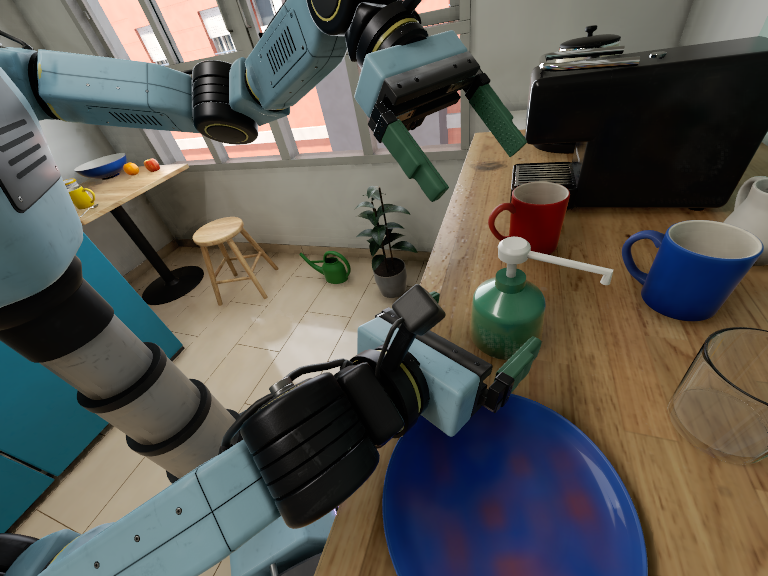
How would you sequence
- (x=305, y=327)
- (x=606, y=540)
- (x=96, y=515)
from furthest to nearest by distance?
(x=305, y=327), (x=96, y=515), (x=606, y=540)

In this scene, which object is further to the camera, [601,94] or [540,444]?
[601,94]

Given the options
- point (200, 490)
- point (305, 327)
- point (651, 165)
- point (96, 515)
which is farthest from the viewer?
point (305, 327)

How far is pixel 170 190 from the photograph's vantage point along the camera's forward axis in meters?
2.406

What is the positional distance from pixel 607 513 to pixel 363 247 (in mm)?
2000

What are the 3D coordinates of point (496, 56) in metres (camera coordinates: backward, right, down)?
(-1.289, 0.450, -0.925)

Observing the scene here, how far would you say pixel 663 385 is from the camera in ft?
1.105

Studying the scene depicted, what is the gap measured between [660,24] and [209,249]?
9.638ft

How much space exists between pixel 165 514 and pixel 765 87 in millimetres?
776

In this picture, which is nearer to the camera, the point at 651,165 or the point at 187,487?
the point at 187,487

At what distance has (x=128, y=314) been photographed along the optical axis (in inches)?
60.09

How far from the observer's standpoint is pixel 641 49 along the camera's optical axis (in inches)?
45.25

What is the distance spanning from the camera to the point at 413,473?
30.3 cm

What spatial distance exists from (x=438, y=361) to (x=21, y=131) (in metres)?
0.490

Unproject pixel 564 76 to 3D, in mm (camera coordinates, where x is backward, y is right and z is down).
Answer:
(-482, 270, -316)

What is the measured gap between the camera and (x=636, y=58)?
44.5 cm

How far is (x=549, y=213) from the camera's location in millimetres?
469

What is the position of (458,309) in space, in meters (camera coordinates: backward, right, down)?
(-0.466, 0.108, 0.031)

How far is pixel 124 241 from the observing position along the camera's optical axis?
95.46 inches

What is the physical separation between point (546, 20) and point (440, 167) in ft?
2.197

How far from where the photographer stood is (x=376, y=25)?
285 millimetres

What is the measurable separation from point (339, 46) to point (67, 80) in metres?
0.390

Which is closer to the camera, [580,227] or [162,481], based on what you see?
[580,227]
